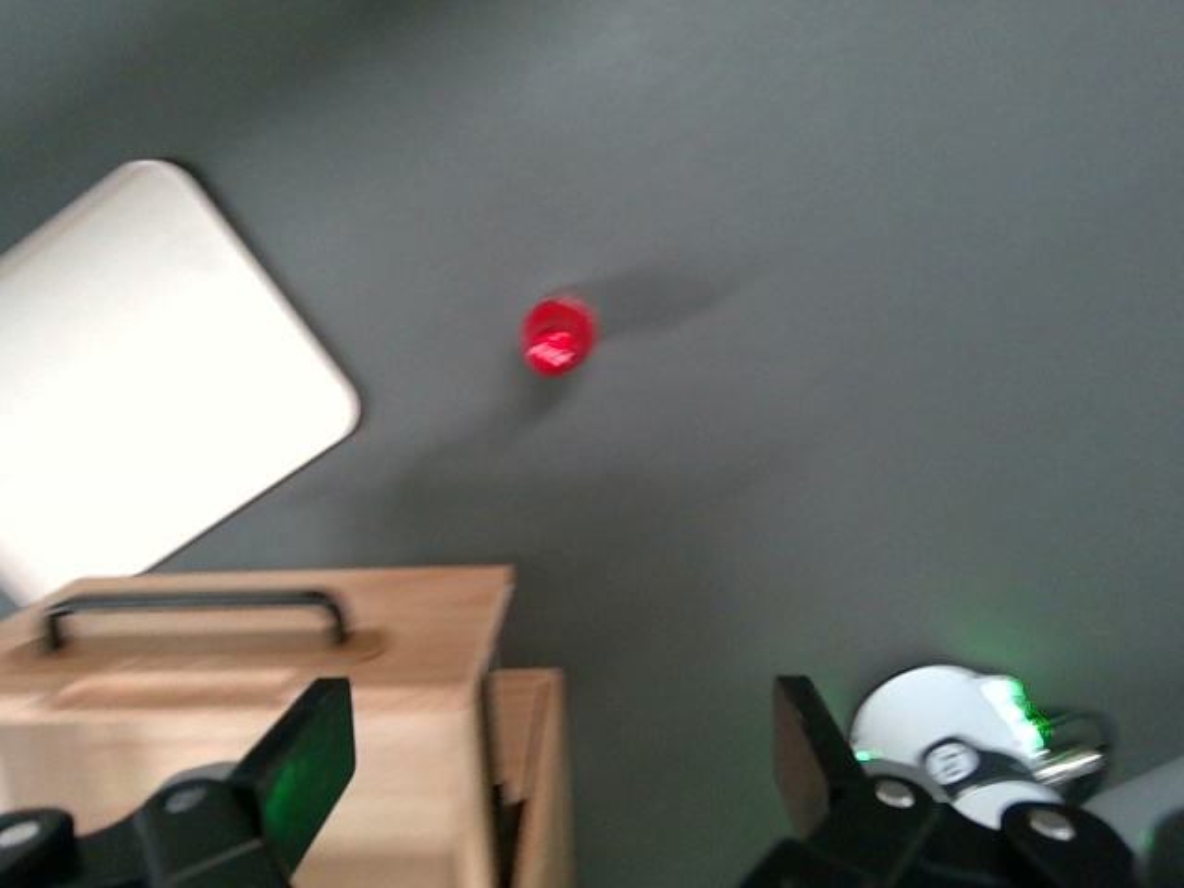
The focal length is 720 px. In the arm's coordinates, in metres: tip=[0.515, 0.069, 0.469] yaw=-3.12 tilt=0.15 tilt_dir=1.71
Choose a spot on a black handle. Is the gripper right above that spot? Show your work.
Black handle: at (97, 602)
Spot straight below the gripper: (580, 354)
Offset right in the image ≈ -0.281 m
Offset up in the image ≈ -0.099 m
Image right, in the arm's axes = (cos(yaw), sin(yaw)) = (cos(-3.12), sin(-3.12)) = (-1.000, -0.022)
Image up, in the arm's axes = (-sin(yaw), cos(yaw)) = (0.022, -1.000)
Move = offset right · image right + offset up · image up = -0.281 · (-1.000, -0.022) + (-0.099) · (0.022, -1.000) = (0.279, 0.105) m
Target = tip + move = (0.515, 0.069) + (0.279, 0.105) = (0.794, 0.174) m
Distance to move = √(0.279² + 0.105²) = 0.298 m
Lined up (within 0.02 m)? 0.298 ≥ 0.02, so no
